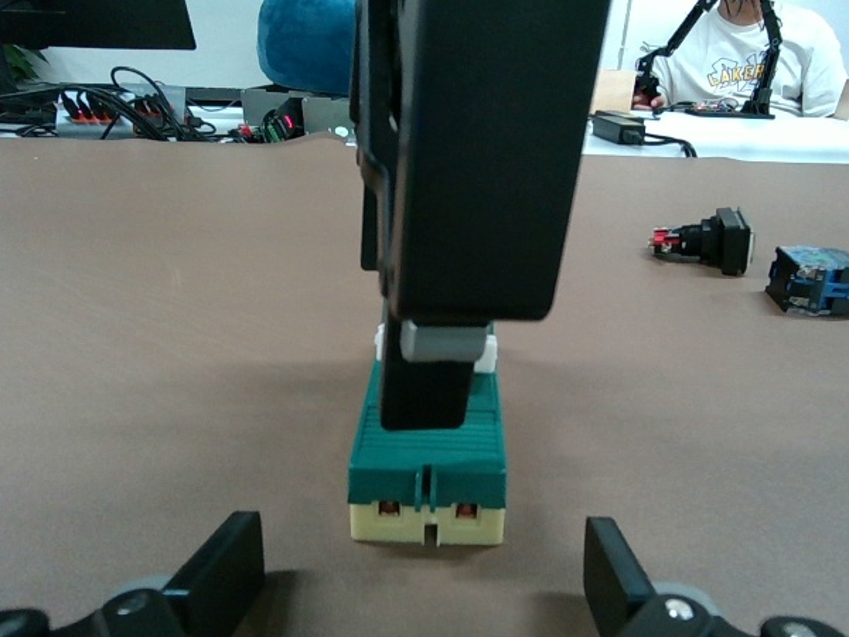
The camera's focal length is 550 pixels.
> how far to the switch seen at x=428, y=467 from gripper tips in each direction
right 0.1 inches, then up 1.2 inches, then back 0.6 inches
